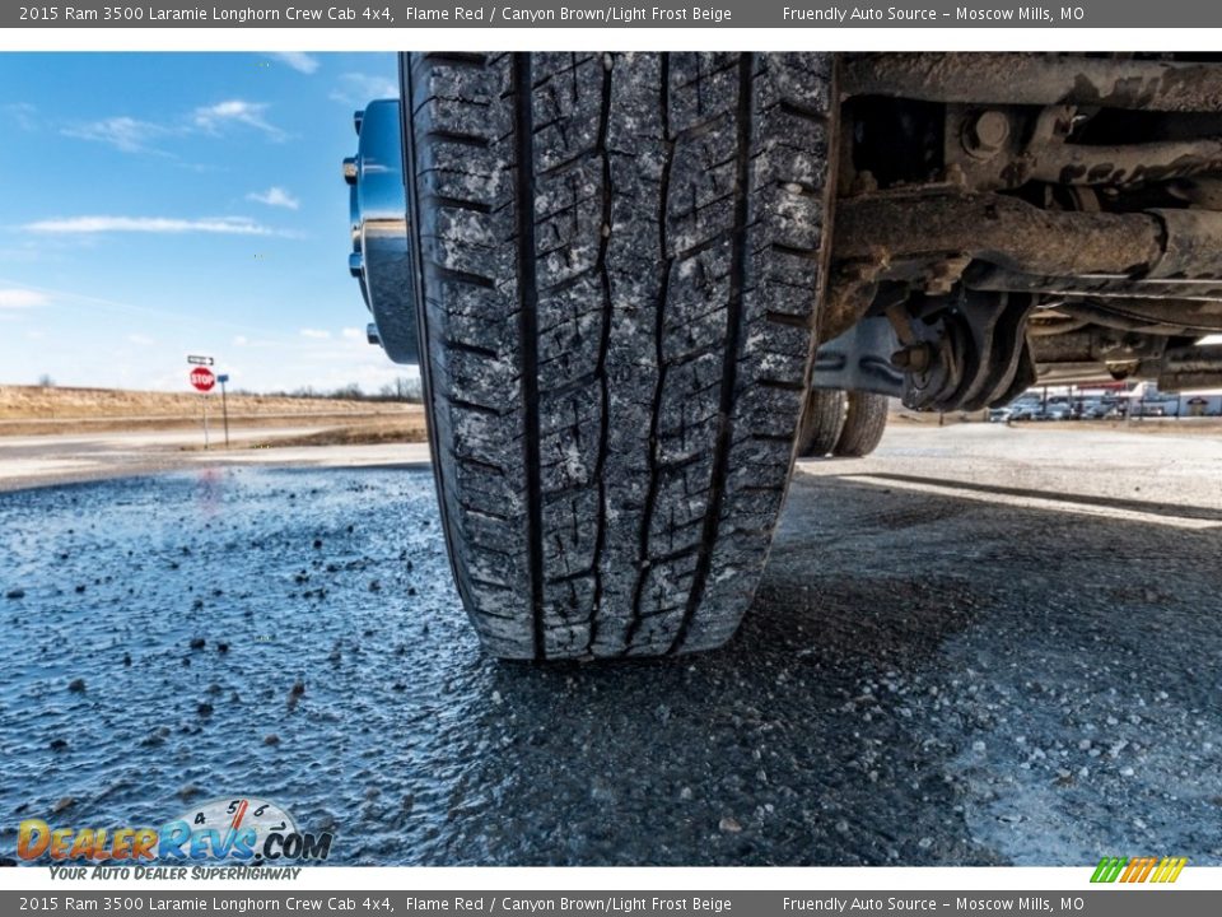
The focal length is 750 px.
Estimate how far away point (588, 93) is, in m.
0.552
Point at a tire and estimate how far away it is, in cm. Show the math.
Pixel: (615, 334)
Endpoints: (600, 655), (625, 59)
Size in the image = sqrt((625 - 600)^2 + (655 - 59)^2) = 597 px
True size: about 47.0 cm
Distance from the camera = focal length * true size / size in the image = 750 * 47.0 / 597 = 59.0 cm
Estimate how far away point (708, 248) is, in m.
0.578
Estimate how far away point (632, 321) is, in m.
0.589
